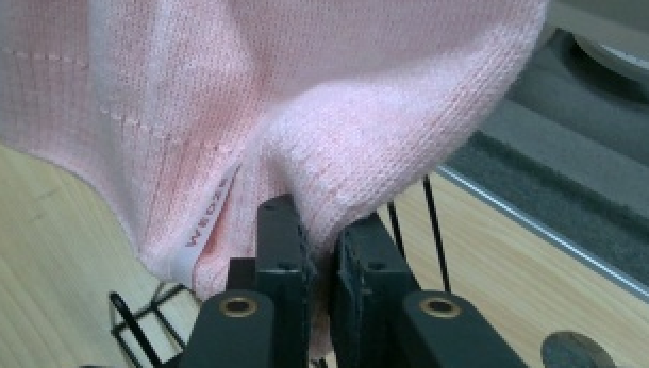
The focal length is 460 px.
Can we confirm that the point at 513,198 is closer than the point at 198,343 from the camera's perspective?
No

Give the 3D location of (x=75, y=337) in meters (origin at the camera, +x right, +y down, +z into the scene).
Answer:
(-0.179, 0.110, 0.309)

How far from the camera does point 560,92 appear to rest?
5.236 feet

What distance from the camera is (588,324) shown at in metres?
0.360

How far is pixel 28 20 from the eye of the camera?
12.1cm

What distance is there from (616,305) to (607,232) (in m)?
0.955

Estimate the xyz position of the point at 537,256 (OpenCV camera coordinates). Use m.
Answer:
(0.174, 0.060, 0.399)

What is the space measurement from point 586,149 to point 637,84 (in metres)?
0.434

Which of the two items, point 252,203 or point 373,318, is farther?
point 252,203

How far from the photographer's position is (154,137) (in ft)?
0.419

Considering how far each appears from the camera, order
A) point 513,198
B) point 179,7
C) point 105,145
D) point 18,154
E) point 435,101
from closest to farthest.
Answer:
point 435,101
point 179,7
point 105,145
point 18,154
point 513,198

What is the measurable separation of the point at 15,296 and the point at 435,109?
36.1 cm

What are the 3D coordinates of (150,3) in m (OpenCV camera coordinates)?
(-0.043, -0.045, 0.112)

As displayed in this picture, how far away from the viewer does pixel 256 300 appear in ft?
0.228

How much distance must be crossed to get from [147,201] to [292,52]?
62mm

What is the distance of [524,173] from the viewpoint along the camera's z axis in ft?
4.348

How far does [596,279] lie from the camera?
388 mm

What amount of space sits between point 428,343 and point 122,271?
1.112 ft

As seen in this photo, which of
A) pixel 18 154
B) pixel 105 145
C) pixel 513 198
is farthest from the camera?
pixel 513 198

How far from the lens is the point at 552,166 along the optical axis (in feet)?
4.429

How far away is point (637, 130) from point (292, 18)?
1661 millimetres

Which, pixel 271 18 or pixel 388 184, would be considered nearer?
pixel 388 184

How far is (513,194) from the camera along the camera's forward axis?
1.270 m
